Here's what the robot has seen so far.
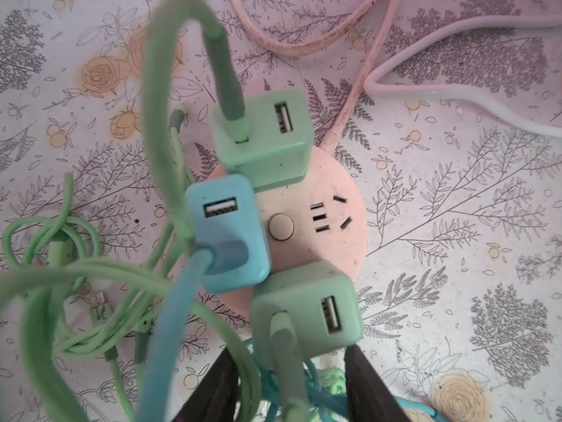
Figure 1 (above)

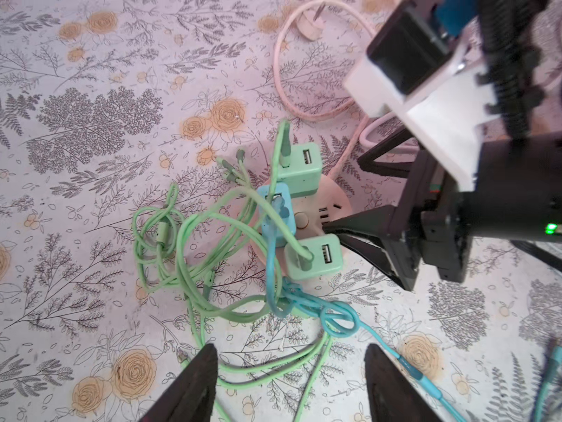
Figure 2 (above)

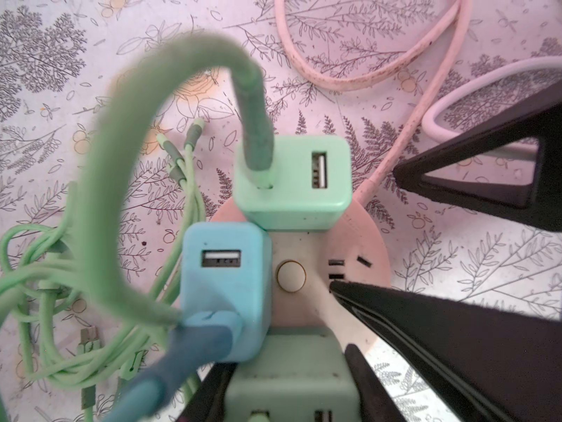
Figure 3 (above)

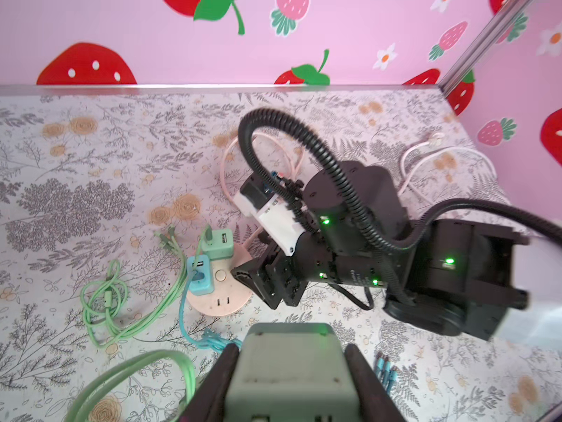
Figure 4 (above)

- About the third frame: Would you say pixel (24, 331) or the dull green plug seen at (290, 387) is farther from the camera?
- Pixel (24, 331), I'd say.
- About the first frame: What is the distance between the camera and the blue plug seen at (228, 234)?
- Its depth is about 8.9 cm.
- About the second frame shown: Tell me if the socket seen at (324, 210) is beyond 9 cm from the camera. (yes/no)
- yes
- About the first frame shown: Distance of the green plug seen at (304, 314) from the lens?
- It's roughly 8.8 cm from the lens.
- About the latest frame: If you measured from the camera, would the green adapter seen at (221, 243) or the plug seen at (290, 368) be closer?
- The nearer one is the plug.
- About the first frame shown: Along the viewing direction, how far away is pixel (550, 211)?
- Around 16.1 cm.
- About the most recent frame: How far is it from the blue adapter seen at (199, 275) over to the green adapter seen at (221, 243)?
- About 4.4 cm apart.
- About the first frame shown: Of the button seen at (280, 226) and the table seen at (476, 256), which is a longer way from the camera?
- The farther one is the table.
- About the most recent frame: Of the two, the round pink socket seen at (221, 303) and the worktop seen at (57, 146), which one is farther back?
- The farther one is the worktop.
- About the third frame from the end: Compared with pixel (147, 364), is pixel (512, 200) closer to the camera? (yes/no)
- yes
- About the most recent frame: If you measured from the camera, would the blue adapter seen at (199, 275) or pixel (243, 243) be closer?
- Closer: the blue adapter seen at (199, 275)
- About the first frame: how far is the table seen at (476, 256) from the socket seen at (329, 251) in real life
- roughly 11.6 cm
